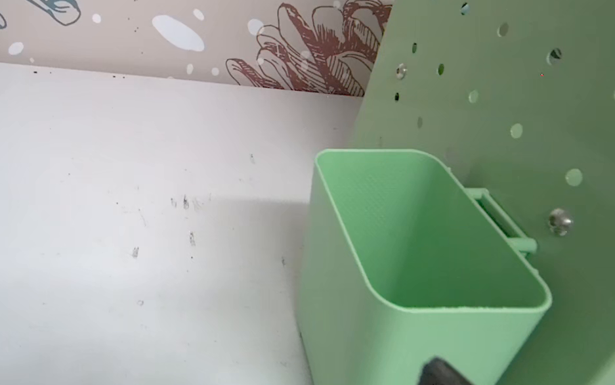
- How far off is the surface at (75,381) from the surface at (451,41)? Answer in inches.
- 9.6 in
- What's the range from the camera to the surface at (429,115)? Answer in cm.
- 25.9 cm
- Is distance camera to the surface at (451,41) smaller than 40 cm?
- Yes
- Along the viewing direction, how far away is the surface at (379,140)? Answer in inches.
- 12.2 in
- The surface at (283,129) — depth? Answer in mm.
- 452 mm
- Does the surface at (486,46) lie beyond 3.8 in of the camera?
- Yes
